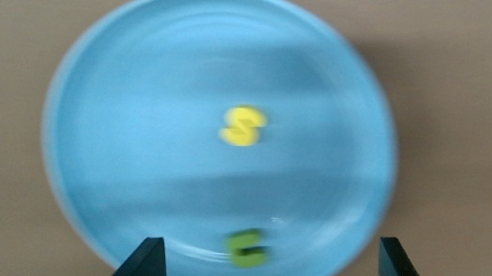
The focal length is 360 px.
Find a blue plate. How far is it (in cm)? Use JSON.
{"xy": [106, 66], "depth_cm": 20.3}
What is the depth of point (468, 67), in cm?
21.7
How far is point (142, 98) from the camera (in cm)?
21.5
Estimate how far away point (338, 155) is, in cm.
22.2
